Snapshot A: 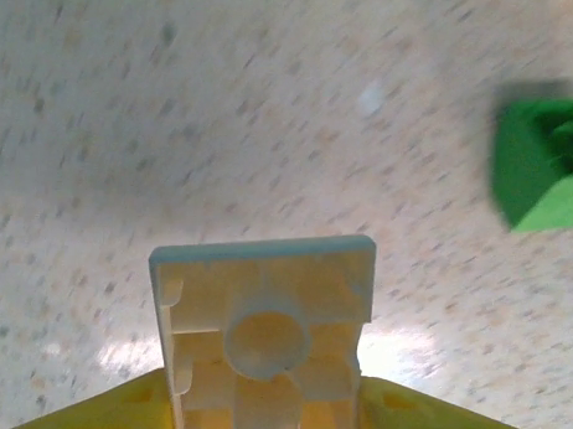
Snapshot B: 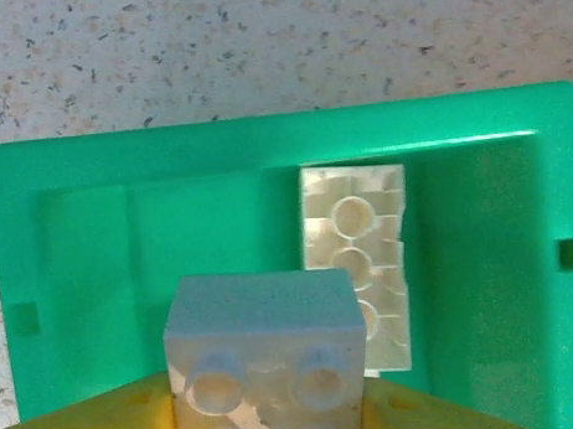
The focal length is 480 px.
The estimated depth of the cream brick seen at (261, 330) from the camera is 0.078 m.
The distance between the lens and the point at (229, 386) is 0.079 m.
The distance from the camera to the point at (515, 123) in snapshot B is 0.097 m.
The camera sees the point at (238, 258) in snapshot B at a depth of 0.170 m.
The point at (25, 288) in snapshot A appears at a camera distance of 0.141 m.
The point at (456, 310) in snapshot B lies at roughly 0.142 m from the camera.
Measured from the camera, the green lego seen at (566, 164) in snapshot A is 0.144 m away.
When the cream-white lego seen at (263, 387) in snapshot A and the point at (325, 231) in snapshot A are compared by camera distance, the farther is the point at (325, 231) in snapshot A.
